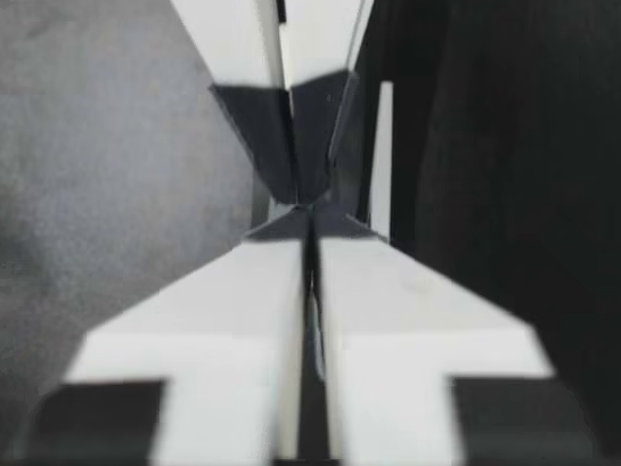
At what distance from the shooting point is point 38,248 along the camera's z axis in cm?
41.0

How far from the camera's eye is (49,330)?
0.408m

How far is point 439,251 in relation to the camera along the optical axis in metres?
0.356

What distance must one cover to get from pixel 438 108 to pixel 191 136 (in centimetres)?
13.0

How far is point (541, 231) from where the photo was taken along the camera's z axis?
1.124 ft

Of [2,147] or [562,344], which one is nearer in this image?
[562,344]

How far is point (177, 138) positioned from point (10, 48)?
0.117m

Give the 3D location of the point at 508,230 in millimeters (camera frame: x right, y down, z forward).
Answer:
(94, -1, 347)

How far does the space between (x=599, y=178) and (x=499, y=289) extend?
0.226ft

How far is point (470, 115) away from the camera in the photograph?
35.1 cm

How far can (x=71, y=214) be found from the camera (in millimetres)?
405

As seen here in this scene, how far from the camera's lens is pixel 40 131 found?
0.410 m

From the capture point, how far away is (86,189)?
0.403m

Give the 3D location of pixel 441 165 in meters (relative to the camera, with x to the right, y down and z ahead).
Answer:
(0.064, -0.033, 0.355)

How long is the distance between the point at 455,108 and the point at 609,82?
2.75 inches

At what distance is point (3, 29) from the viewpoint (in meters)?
0.415

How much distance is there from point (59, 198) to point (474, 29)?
0.240m

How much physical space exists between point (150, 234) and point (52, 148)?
0.077m

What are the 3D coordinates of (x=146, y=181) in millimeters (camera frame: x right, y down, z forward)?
(-89, -28, 394)
